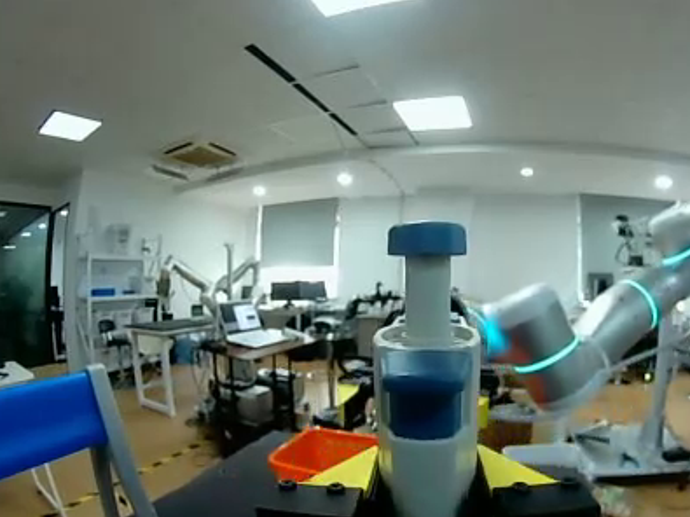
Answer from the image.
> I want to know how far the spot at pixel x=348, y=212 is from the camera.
5.90 meters
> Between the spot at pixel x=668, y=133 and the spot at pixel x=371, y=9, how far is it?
2.85 meters
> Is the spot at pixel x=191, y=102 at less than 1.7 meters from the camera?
No
